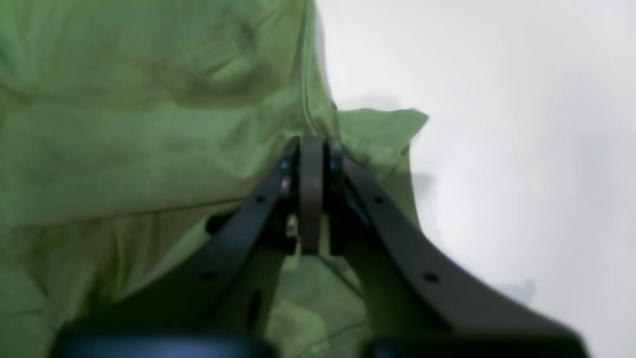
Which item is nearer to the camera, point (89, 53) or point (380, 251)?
point (380, 251)

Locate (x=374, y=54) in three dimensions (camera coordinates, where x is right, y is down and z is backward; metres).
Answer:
(0.030, -0.067, -0.147)

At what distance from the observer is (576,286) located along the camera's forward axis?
0.525 feet

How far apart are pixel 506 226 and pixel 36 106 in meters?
0.28

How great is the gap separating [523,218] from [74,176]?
0.851 feet

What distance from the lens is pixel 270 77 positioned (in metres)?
0.14

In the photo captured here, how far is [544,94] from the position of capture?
14.3 centimetres

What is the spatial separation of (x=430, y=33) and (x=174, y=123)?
14.5 cm

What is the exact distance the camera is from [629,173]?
0.15 m

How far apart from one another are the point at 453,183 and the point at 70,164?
22.0 centimetres

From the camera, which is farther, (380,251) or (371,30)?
(371,30)

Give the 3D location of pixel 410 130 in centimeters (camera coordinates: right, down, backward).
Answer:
(4.9, -2.6, -14.6)

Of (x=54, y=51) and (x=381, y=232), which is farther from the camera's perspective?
(x=54, y=51)

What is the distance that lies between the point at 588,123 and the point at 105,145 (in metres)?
0.27

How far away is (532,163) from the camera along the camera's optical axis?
0.491ft

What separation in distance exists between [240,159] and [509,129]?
0.480 feet

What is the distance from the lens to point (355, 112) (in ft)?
0.48

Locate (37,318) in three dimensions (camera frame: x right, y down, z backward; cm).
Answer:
(-17.3, 8.6, -16.4)

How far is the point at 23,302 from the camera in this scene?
163mm

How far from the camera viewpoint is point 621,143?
0.473 ft

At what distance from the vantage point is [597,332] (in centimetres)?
16.4
